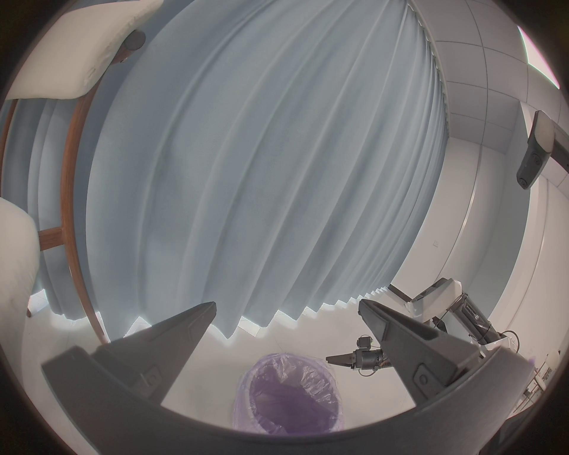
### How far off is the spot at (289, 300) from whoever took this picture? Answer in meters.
approximately 0.722 m

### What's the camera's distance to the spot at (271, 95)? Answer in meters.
approximately 0.322 m

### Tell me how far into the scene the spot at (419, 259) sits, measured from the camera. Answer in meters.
approximately 1.676 m

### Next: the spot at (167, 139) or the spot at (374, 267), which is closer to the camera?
the spot at (167, 139)

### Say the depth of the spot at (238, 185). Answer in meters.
approximately 0.396 m

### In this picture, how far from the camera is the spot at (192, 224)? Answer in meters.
approximately 0.290 m

